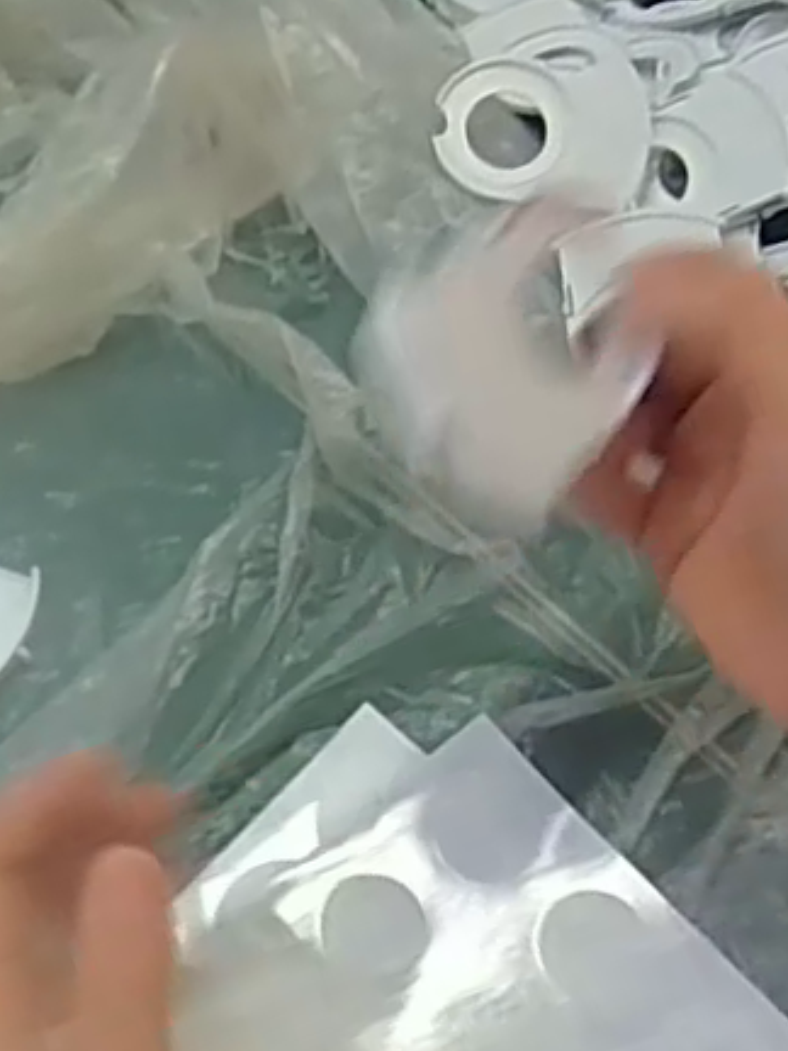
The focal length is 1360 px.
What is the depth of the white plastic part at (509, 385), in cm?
30.5
